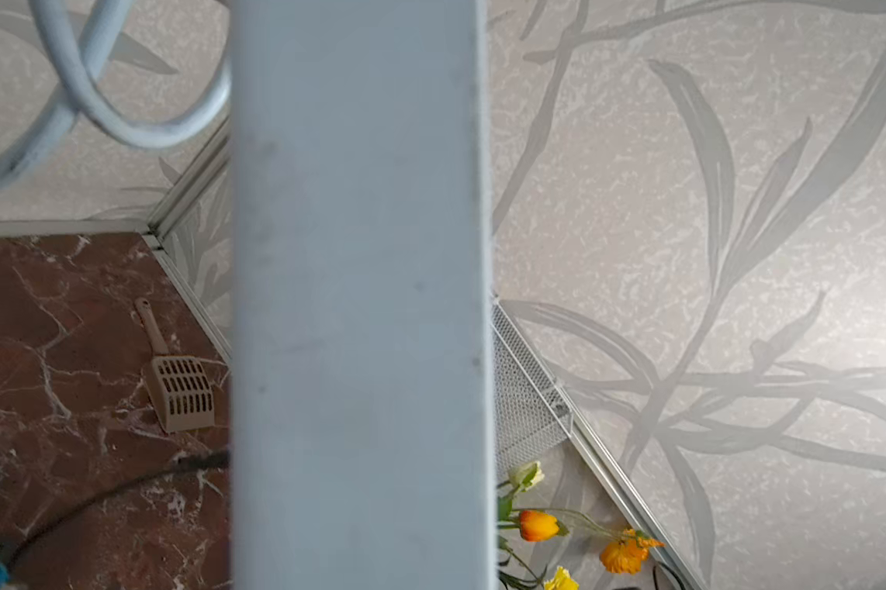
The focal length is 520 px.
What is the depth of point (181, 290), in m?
0.838
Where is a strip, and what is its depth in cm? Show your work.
Location: (359, 360)
Opposite edges: (233, 343), (491, 343)
Span in pixels = 491 - 233 = 258 px
Real span ≈ 2.9 cm
Depth = focal length * real span / span in pixels = 520 * 2.9 / 258 = 5.8 cm
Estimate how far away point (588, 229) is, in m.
0.691
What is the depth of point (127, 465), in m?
0.592
